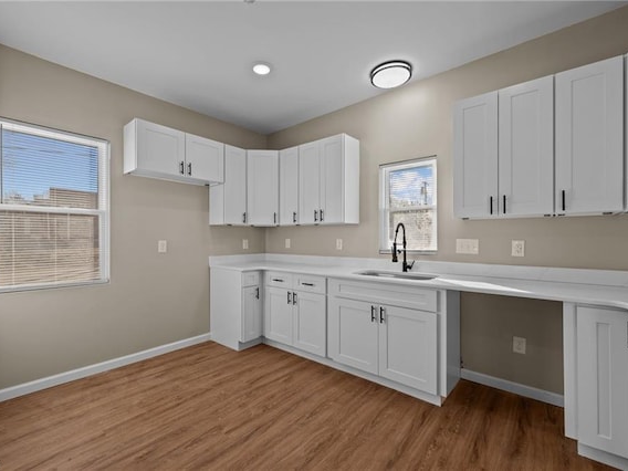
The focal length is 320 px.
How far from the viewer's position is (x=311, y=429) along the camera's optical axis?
6.99ft

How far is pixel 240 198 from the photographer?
3943 mm

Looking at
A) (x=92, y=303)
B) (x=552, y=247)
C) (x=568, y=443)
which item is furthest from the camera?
(x=92, y=303)

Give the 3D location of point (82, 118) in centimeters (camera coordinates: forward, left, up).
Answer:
(287, 215, 108)

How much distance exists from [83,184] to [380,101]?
3.09 metres

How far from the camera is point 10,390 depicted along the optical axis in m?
2.44

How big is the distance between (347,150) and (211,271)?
2.18 meters

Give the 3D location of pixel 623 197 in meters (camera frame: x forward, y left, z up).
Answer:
(1.96, -1.86, 0.23)

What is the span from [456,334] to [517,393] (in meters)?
0.62

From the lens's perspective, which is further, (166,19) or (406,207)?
(406,207)

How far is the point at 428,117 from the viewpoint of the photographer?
3.09 meters

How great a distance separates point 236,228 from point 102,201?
1.60 m

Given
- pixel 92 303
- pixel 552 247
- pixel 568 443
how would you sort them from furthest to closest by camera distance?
pixel 92 303 > pixel 552 247 > pixel 568 443

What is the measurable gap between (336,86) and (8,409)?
391cm

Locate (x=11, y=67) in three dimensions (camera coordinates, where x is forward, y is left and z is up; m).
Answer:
(2.47, 2.44, 1.35)

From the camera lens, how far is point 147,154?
307 centimetres

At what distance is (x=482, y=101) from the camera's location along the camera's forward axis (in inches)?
97.5

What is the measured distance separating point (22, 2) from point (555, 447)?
443 cm

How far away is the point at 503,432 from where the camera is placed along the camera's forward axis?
2.11 metres

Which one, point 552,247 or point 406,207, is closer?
point 552,247

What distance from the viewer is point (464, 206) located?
2550mm

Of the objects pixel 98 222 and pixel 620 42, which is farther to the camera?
pixel 98 222

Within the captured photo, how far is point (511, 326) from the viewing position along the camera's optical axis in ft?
8.66
